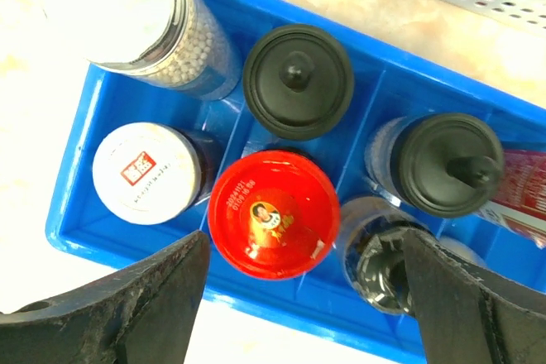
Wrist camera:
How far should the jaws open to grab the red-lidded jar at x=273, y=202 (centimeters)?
6.5 cm
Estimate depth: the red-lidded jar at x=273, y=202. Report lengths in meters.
Looks like 0.176 m.
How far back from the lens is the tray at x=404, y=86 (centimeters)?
It's about 26.0 cm away.
